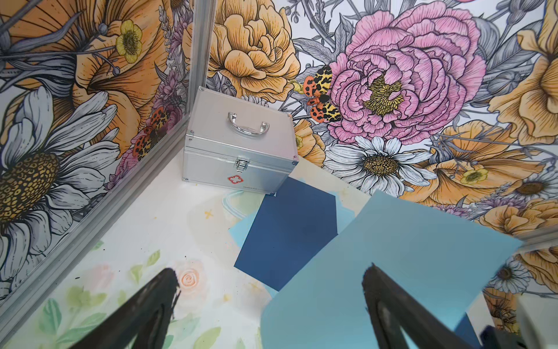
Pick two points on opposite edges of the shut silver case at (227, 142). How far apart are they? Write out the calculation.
Actual span ≈ 24.0 cm
Edges: (186, 132), (298, 161)
Apparent span = √((298 − 186)² + (161 − 132)²) = 116 px
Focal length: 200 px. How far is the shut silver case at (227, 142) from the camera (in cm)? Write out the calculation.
Depth = focal length × actual span / apparent span = 200 × 24.0 / 116 = 41.4 cm
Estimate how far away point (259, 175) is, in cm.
48.9
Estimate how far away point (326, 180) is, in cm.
69.0
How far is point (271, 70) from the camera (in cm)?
53.4
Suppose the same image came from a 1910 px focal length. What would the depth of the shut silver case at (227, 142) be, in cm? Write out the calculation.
Depth = focal length × actual span / apparent span = 1910 × 24.0 / 116 = 395.2 cm
